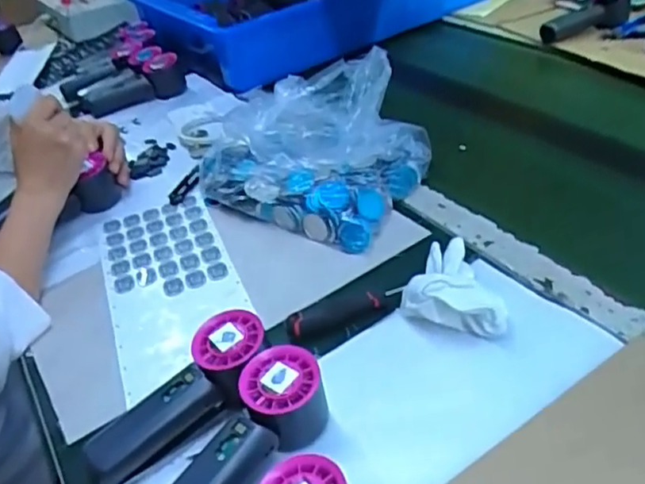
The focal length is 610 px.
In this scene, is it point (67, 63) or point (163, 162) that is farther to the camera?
point (67, 63)

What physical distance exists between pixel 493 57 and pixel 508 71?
0.036 m

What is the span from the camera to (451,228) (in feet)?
1.998

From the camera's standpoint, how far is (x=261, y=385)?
16.56 inches

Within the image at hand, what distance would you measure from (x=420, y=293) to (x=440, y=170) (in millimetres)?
290

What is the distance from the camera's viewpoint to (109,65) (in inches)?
41.55

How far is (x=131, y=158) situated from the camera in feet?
2.727

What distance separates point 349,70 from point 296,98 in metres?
0.070

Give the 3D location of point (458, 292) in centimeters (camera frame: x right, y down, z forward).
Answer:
(10.8, 4.0, 48.6)

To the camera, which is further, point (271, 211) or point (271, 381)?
point (271, 211)

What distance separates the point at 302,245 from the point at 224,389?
0.227 meters

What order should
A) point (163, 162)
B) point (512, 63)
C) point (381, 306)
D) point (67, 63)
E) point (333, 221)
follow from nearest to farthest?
point (381, 306) → point (333, 221) → point (163, 162) → point (512, 63) → point (67, 63)

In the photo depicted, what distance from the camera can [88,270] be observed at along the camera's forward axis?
0.646m

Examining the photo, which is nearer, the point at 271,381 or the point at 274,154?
the point at 271,381

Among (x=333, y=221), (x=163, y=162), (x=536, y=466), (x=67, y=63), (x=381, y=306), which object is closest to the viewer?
(x=536, y=466)

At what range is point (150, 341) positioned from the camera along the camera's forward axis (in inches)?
21.57

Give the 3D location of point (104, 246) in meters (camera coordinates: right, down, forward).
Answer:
(-0.246, 0.005, 0.677)

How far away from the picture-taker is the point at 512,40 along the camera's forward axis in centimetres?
100.9

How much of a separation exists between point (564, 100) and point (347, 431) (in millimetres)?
802

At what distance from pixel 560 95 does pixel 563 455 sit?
2.498 feet

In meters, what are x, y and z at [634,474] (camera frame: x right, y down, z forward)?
(0.217, 0.162, 0.426)

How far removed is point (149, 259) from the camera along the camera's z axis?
64.5 centimetres

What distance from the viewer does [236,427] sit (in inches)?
16.12
